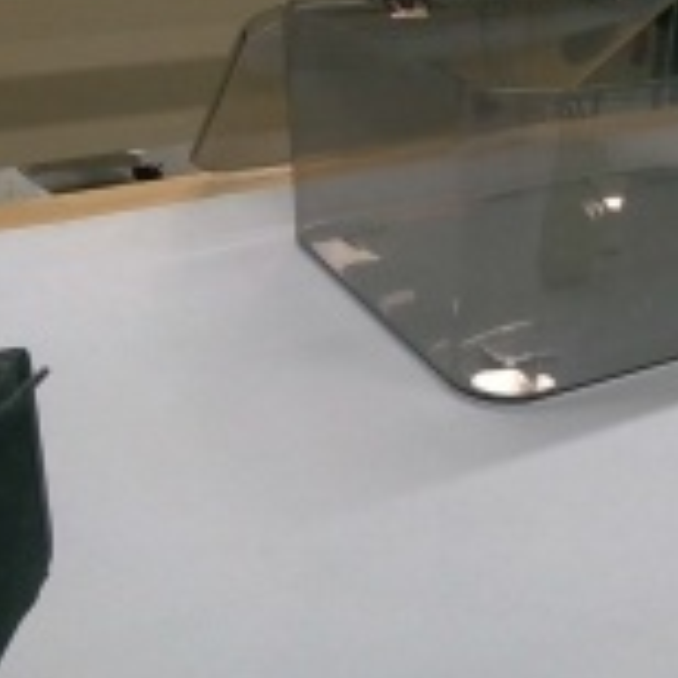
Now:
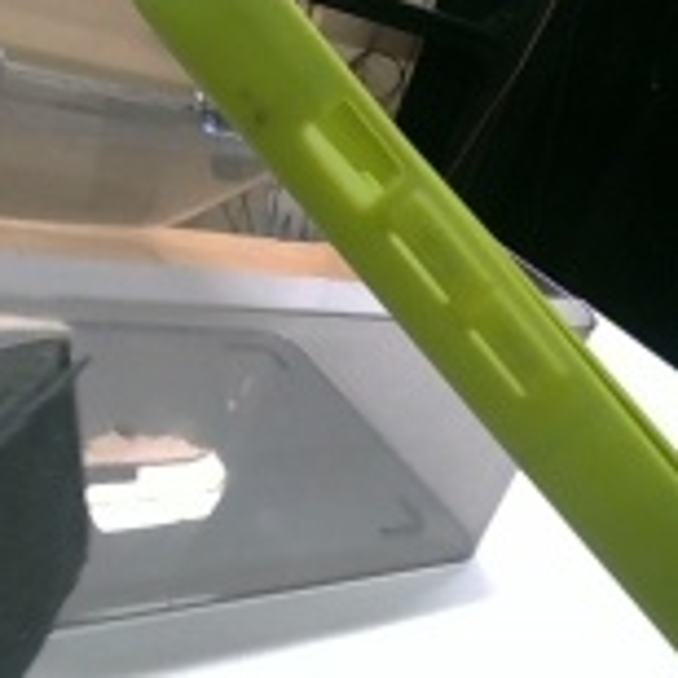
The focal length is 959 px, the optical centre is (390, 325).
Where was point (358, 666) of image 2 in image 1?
out of view
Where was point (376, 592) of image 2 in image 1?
out of view
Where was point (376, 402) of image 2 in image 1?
out of view
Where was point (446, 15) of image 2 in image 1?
out of view
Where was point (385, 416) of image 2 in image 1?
out of view
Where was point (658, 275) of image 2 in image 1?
out of view
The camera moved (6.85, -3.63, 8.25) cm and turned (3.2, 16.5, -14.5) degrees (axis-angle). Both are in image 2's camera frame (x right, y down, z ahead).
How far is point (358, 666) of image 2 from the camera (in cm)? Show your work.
Same point in image 1: out of view, so can't triangulate
Estimated depth: about 27.4 cm
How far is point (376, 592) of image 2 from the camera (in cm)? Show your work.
Same point in image 1: out of view, so can't triangulate
Estimated depth: about 30.8 cm
